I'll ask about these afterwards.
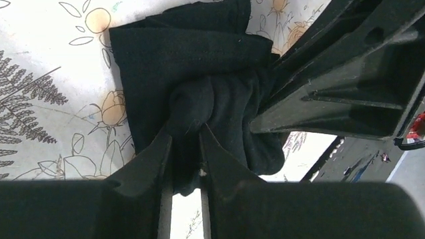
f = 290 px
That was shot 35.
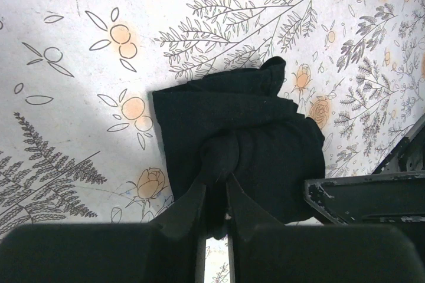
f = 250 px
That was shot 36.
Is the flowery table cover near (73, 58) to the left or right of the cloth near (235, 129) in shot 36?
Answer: left
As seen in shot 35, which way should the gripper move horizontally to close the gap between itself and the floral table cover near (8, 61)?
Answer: left
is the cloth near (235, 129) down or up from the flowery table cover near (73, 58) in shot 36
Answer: down
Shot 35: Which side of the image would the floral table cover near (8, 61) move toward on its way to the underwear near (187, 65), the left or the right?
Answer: right
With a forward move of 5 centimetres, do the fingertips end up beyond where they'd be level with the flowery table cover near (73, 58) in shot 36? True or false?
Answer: true
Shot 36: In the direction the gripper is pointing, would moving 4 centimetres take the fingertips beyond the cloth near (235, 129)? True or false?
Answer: true
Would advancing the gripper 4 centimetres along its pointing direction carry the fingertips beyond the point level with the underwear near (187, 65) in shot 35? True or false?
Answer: true
